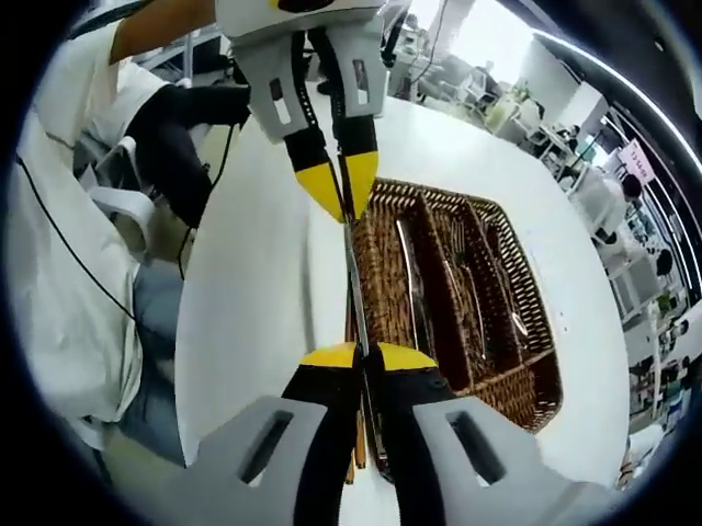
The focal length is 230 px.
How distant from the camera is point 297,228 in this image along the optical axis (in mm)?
267

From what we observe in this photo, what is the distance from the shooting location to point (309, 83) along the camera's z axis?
51.6cm

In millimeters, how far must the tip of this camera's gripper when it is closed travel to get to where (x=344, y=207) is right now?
86

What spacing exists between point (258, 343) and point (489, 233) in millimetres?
360

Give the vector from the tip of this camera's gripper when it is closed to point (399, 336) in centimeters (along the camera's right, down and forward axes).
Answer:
(2.6, 3.8, 9.6)

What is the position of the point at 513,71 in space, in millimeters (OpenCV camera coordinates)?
(2317, -2686, 2255)

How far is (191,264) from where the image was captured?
20.2 cm

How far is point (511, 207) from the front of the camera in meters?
0.458

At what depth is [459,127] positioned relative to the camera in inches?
25.12

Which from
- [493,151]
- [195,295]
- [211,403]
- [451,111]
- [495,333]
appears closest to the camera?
[211,403]

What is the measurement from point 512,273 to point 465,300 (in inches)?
4.44

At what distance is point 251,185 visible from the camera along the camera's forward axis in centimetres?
28.2

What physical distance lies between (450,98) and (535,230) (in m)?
2.544

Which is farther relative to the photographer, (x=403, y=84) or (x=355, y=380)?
(x=403, y=84)

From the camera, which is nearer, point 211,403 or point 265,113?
point 265,113

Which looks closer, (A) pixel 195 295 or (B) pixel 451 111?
(A) pixel 195 295

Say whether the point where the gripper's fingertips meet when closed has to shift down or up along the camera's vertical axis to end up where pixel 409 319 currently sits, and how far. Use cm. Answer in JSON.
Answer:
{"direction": "down", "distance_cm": 2.4}

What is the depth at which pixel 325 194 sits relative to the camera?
0.446 ft

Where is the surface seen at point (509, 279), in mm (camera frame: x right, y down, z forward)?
(227, 54, 310)

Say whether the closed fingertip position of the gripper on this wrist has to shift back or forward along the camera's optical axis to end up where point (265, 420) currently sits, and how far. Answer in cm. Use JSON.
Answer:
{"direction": "back", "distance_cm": 8.1}

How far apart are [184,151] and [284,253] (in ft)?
1.948

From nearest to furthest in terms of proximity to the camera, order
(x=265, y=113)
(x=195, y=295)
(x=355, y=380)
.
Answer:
(x=355, y=380) → (x=265, y=113) → (x=195, y=295)

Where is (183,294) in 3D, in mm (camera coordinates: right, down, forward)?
(-185, 50, 183)

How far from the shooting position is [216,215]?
9.56 inches

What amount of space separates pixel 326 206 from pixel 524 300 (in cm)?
31.2

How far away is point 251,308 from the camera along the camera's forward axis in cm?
20.2

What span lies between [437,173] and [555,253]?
0.364 m
